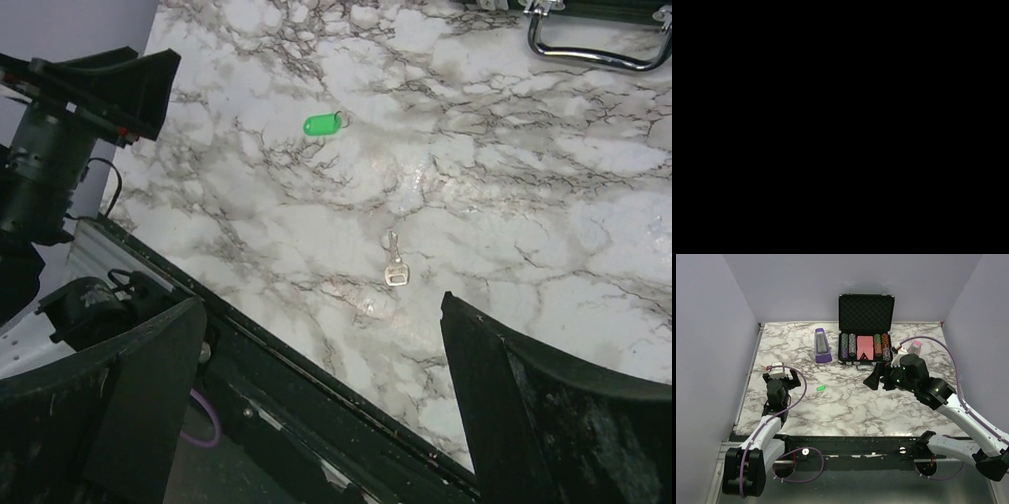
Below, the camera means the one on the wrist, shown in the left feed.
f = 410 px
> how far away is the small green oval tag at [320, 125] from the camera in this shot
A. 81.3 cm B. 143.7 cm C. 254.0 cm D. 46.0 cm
D
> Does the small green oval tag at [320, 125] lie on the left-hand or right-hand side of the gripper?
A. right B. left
B
